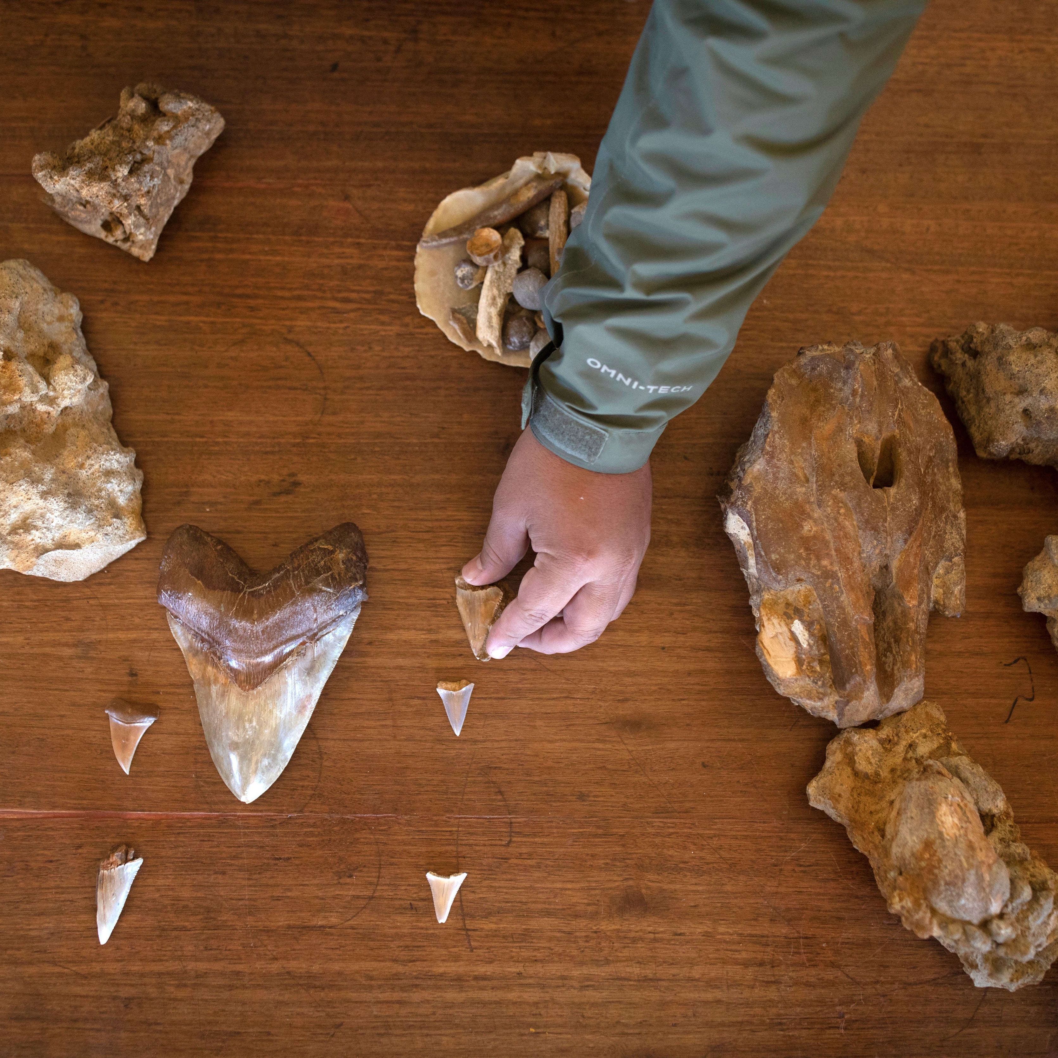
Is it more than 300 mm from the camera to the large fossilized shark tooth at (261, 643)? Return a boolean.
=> True
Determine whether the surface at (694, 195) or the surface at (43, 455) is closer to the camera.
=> The surface at (694, 195).
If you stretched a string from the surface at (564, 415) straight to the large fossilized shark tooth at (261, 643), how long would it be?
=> 202 mm.
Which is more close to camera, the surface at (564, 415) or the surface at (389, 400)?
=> The surface at (564, 415).
